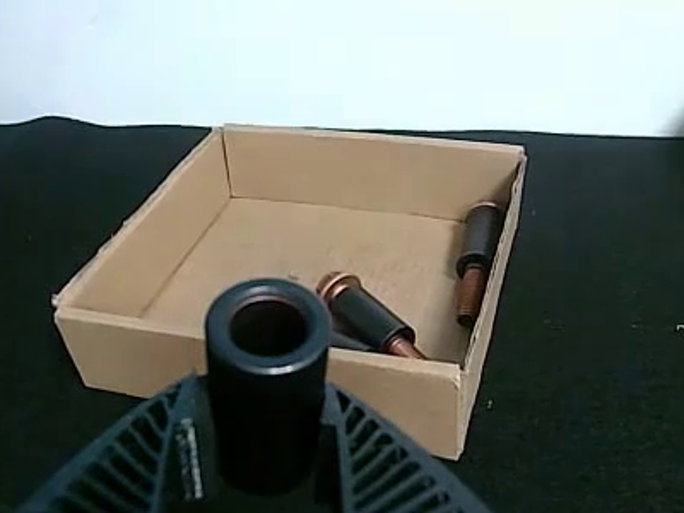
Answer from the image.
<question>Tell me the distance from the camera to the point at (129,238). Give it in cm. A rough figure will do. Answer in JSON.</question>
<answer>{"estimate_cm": 32}</answer>
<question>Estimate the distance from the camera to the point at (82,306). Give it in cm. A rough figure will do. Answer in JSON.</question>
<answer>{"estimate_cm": 29}</answer>
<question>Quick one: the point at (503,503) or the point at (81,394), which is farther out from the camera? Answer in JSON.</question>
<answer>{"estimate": "point at (81,394)"}</answer>
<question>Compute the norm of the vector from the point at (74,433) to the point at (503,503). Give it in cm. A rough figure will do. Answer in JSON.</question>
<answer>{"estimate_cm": 16}</answer>
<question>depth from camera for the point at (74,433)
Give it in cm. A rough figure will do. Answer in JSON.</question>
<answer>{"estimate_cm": 29}</answer>
